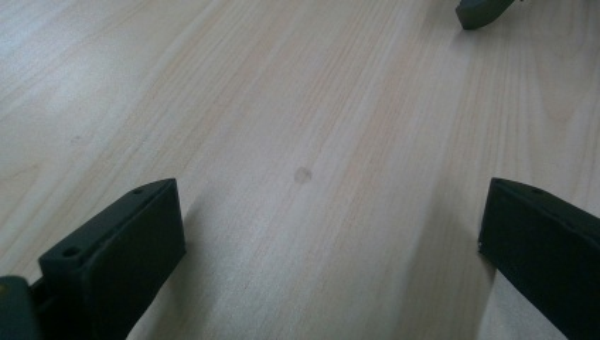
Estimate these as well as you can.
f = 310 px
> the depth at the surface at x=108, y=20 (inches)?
About 5.7 in.
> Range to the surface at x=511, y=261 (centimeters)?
Depth: 7.6 cm.
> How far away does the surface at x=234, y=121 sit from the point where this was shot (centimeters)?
It's about 11.9 cm away.
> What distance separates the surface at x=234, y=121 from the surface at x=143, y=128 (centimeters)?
It comes to 3.4 cm.
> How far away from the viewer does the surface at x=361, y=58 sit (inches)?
Around 5.3 in.
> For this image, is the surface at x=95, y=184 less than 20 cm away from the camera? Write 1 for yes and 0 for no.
1
